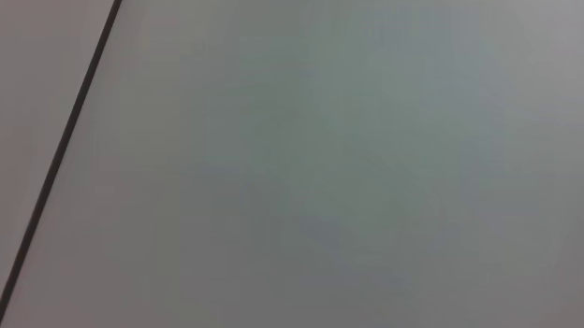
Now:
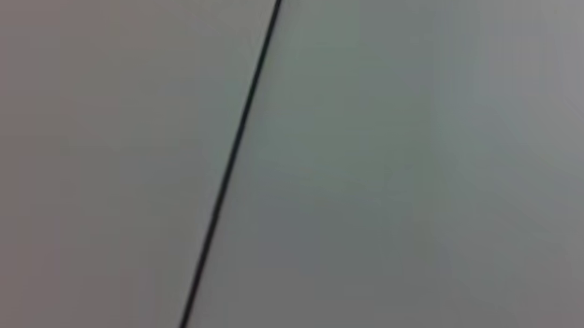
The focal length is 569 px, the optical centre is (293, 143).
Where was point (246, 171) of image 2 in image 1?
[92, 129]
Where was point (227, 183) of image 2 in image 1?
[69, 142]
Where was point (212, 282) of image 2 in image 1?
[47, 251]
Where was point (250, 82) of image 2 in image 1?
[100, 32]
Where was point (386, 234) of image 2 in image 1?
[244, 199]
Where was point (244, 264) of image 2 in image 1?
[85, 231]
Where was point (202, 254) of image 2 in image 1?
[35, 220]
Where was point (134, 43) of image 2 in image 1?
out of view
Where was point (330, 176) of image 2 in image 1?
[188, 137]
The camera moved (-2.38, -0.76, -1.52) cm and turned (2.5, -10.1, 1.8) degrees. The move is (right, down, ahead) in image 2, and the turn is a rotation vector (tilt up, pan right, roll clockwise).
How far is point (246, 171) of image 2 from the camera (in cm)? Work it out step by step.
Match in image 1: (92, 129)
Lens distortion: small
With the camera's turn undone = (92, 129) rotated by (-2.5, 10.1, -1.8) degrees = (199, 158)
Parallax in x = 199 − 246 = -47 px
Pixels from centre = 199 − 293 = -94 px
Depth = (focal length × move right − pixels from centre × move ahead) / parallax = (569 × (-2.38) − (-94) × (-1.52)) / (-47) = (-1354.22 − 142.88) / (-47) = -1497.1 / (-47) = 31.9 cm
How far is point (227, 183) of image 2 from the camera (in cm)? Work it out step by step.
Match in image 1: (69, 142)
Lens distortion: small
With the camera's turn undone = (69, 142) rotated by (-2.5, 10.1, -1.8) degrees = (179, 171)
Parallax in x = 179 − 227 = -48 px
Pixels from centre = 179 − 293 = -114 px
Depth = (focal length × move right − pixels from centre × move ahead) / parallax = (569 × (-2.38) − (-114) × (-1.52)) / (-48) = (-1354.22 − 173.28) / (-48) = -1527.5 / (-48) = 31.8 cm
